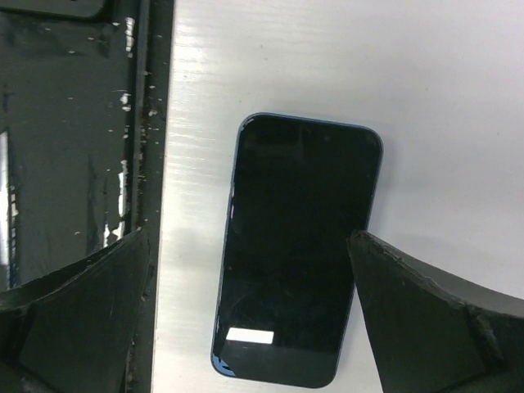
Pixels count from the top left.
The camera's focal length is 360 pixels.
Need the left-right offset of the phone wrt the fingertips. Report lengths in mm. Answer in JSON. Count right as positive.
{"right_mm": 28}
